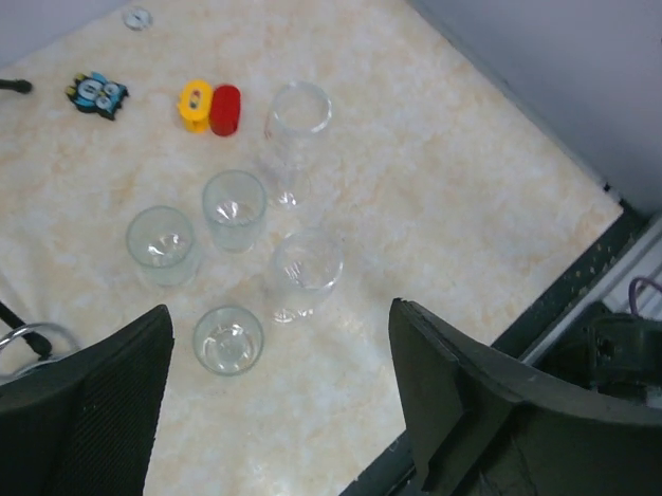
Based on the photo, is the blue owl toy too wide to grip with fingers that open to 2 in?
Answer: yep
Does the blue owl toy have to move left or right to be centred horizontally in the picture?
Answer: right
